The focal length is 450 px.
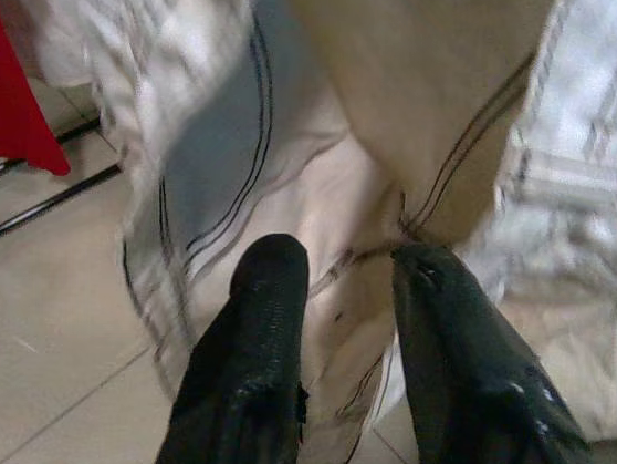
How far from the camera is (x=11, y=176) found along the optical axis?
36.12 inches

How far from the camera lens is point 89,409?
28.11 inches

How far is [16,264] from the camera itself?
840 mm

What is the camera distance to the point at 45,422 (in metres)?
0.704

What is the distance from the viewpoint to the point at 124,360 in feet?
2.478

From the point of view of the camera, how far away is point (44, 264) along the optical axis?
33.08 inches

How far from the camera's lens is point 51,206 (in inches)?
35.07
